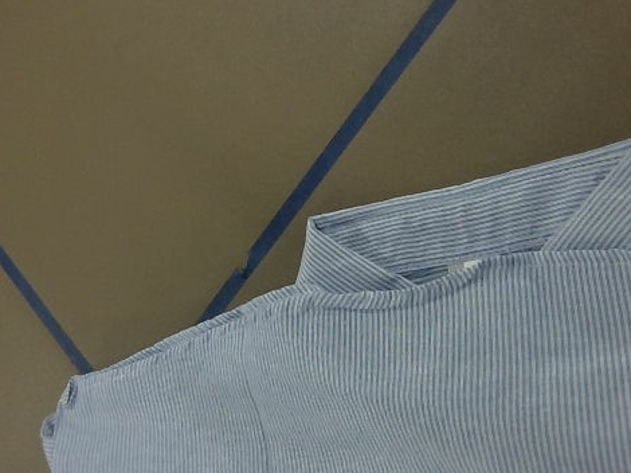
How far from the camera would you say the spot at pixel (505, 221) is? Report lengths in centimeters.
28.4
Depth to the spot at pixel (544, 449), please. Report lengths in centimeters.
26.0
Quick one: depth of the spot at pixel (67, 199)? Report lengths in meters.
0.422
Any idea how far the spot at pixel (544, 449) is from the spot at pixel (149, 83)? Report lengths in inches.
12.0
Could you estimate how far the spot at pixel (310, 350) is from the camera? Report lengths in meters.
0.311
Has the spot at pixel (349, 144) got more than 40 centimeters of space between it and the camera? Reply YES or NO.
NO
